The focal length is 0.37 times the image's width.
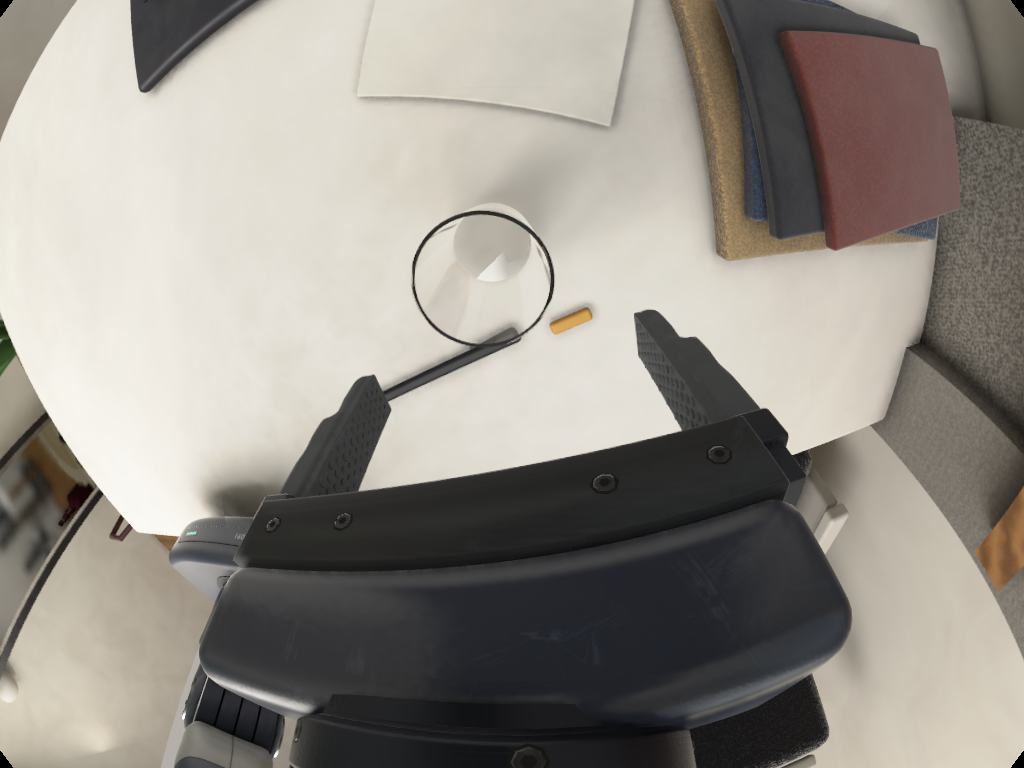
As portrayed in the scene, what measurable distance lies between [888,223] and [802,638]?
0.34 m

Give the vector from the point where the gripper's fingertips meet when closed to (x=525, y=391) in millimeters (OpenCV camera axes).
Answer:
(15, 15, 180)

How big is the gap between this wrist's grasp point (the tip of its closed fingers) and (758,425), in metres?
0.10

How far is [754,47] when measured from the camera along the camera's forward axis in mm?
135

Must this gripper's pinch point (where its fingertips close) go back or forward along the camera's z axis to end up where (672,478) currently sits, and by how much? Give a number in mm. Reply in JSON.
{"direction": "back", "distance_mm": 99}

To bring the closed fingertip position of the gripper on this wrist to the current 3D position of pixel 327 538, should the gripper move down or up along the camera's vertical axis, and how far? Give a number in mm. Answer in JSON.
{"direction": "down", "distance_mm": 38}

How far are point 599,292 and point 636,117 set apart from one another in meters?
0.14

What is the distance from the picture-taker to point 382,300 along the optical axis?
29.0cm

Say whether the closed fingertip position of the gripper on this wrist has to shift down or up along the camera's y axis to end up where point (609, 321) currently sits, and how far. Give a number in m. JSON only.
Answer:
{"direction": "up", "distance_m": 0.043}

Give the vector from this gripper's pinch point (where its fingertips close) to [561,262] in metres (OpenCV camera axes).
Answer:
(0.041, -0.083, 0.118)

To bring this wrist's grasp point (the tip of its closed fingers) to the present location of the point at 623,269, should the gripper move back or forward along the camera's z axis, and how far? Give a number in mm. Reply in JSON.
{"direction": "forward", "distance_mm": 120}

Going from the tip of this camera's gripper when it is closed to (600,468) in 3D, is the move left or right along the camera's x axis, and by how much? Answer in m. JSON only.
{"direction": "right", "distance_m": 0.019}

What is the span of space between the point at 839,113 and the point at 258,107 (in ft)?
1.40

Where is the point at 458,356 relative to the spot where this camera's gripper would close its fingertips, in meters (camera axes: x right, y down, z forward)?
(-0.041, -0.014, 0.155)

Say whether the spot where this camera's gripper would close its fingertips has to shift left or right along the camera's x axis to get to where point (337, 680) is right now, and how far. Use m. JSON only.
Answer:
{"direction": "left", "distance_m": 0.021}

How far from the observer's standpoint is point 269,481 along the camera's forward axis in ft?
1.35

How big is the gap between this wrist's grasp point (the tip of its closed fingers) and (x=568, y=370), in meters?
0.18

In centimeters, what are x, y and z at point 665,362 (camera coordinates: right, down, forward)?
(4.9, -0.7, 11.4)

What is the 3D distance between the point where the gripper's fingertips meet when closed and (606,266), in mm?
163

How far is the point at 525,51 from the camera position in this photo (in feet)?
0.60
